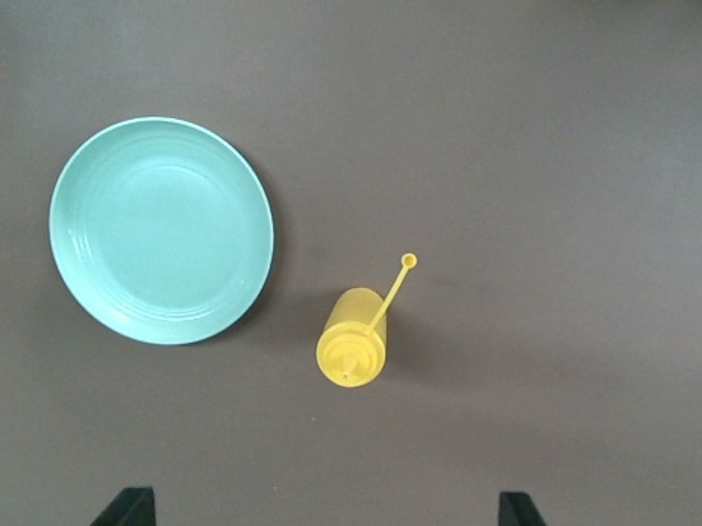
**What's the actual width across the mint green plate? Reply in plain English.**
To fit around the mint green plate, the fingers should spread 19.6 cm.

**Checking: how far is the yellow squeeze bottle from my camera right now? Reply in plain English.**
Along the camera's viewing axis, the yellow squeeze bottle is 39.8 cm out.

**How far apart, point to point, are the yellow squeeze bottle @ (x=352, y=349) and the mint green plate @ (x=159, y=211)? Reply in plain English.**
Between the yellow squeeze bottle @ (x=352, y=349) and the mint green plate @ (x=159, y=211), the distance is 24.7 cm.

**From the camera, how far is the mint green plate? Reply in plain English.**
In camera coordinates, the mint green plate has a depth of 52.8 cm.

